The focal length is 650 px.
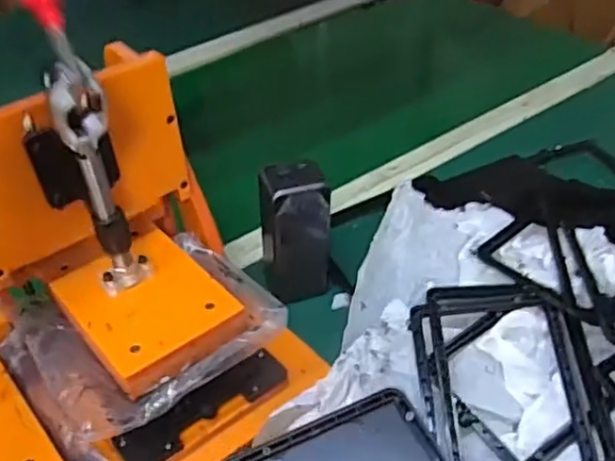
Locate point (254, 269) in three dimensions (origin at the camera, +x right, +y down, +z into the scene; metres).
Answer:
(-0.054, 0.042, 0.663)

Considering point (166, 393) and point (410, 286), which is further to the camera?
point (410, 286)

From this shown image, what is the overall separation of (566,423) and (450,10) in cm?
96.7

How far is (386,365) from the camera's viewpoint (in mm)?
543

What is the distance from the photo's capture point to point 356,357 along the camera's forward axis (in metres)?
0.533

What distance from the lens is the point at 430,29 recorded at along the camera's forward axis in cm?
126.8

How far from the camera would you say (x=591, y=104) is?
878mm

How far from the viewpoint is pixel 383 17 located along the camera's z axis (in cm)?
122.3

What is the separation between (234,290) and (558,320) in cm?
26.4

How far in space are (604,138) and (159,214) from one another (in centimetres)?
55.3

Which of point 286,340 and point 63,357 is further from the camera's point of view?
point 286,340

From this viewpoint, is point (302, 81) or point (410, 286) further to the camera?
point (302, 81)

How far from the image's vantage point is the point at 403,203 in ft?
2.194

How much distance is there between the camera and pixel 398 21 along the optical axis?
123.7 cm

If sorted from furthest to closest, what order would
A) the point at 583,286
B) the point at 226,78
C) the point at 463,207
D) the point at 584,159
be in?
the point at 226,78 → the point at 584,159 → the point at 463,207 → the point at 583,286

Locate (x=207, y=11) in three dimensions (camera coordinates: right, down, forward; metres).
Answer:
(-0.190, -0.404, 1.286)

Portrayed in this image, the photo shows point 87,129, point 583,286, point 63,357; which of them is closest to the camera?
point 87,129

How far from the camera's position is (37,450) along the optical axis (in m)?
0.446

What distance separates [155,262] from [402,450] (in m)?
0.254

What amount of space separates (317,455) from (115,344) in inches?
7.03

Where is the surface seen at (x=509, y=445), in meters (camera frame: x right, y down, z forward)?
(0.155, 0.165, 0.484)

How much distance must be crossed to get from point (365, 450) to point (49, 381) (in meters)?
0.243

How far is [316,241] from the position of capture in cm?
59.0
